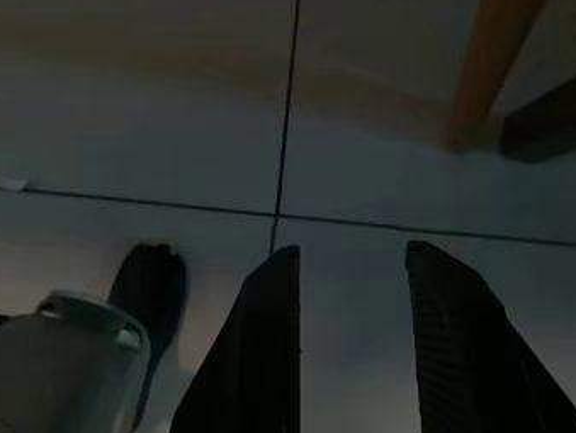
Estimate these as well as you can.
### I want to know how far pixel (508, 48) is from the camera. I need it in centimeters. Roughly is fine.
51 cm.

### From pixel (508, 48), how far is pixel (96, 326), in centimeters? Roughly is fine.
37 cm.

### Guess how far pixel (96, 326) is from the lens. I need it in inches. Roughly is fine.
12 in.

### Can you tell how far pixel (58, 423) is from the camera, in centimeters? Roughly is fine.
21 cm.

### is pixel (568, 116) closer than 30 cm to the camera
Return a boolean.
False

